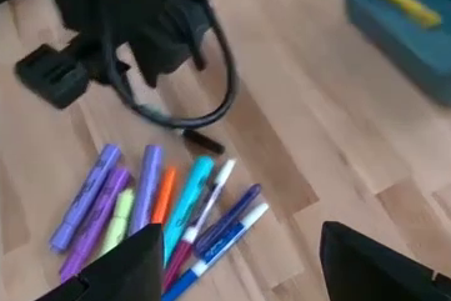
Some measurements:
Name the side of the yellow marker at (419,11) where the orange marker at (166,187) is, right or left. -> Left.
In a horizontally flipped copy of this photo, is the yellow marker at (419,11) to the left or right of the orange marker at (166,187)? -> Left.
